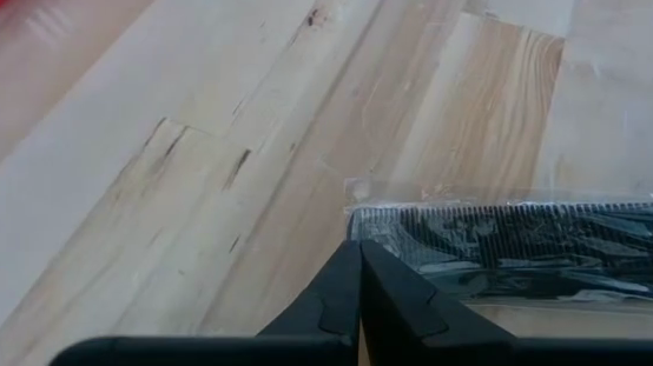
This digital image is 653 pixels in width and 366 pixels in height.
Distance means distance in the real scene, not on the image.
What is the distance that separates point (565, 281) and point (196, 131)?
0.123m

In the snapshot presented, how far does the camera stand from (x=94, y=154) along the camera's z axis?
5.11 inches

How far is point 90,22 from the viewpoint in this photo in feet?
0.518

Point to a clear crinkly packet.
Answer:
[562, 246]

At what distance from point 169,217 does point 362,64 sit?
86mm

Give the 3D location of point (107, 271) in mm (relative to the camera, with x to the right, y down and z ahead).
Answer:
(-65, 26, 112)

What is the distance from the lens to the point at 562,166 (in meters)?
0.121

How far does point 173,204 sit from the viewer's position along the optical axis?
12.1 centimetres

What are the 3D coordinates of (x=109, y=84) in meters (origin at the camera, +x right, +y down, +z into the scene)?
(-0.082, -0.037, 0.143)

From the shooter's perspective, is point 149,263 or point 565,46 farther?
point 565,46

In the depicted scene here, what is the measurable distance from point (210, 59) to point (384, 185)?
0.083 metres

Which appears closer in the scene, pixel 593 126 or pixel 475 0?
pixel 593 126

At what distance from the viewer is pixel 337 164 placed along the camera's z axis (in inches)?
4.91

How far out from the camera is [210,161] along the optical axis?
0.127 metres

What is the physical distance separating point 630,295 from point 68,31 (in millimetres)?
217

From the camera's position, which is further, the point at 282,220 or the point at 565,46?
the point at 565,46

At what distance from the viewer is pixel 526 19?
0.490ft

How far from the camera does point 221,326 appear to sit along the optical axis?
10.4cm
